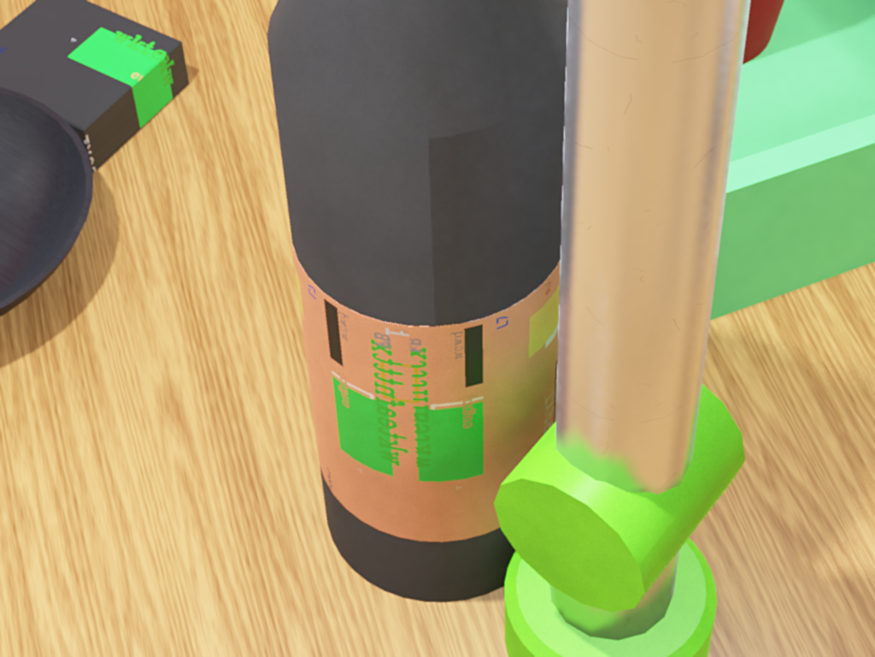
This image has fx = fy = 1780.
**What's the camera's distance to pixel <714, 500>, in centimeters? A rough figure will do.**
About 56 centimeters from the camera.

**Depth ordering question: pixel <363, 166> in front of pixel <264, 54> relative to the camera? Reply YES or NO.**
YES

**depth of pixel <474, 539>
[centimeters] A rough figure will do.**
Maybe 62 centimeters.

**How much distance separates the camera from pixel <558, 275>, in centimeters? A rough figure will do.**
That's 55 centimeters.

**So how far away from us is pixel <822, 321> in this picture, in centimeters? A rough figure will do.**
Around 73 centimeters.

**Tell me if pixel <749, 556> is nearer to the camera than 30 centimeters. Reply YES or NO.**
NO

